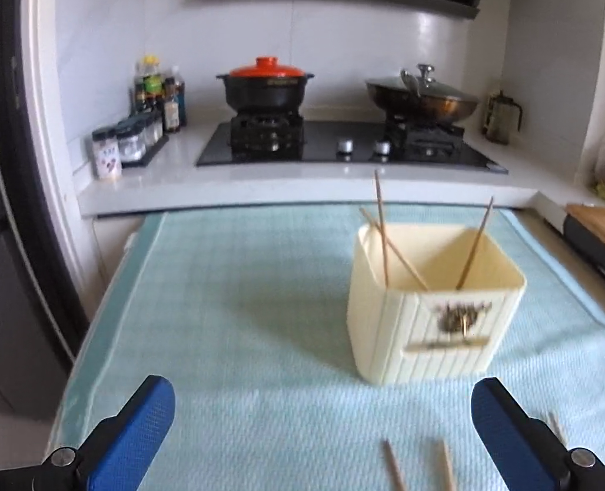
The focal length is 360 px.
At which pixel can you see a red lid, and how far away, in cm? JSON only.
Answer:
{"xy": [266, 70], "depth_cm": 82.4}

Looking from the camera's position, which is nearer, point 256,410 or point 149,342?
point 256,410

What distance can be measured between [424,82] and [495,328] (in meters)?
0.792

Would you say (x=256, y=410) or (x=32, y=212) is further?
(x=32, y=212)

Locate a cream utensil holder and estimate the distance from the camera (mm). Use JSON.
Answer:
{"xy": [433, 303], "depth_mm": 298}

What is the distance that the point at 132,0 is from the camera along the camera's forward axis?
2.676 ft

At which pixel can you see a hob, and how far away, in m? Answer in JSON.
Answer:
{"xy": [353, 150], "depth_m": 0.866}

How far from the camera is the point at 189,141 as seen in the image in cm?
93.9

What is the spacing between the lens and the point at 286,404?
13.23 inches

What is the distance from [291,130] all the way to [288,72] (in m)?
0.151

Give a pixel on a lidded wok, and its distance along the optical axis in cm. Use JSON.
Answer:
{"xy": [421, 97], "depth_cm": 79.7}

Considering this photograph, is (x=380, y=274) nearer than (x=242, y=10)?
Yes

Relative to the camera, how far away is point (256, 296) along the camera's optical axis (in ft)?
1.599

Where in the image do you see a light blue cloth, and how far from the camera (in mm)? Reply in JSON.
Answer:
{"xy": [230, 335], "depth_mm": 424}

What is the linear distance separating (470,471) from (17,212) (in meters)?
0.859

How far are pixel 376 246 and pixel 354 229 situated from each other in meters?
0.259

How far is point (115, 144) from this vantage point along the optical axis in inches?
26.92

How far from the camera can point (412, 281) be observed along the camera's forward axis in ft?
1.312

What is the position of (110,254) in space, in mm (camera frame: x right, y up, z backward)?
(-433, -12, -739)

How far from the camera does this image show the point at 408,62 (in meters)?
1.116

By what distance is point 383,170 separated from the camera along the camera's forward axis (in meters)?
0.757

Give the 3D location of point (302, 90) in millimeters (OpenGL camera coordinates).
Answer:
(-4, 400, -881)
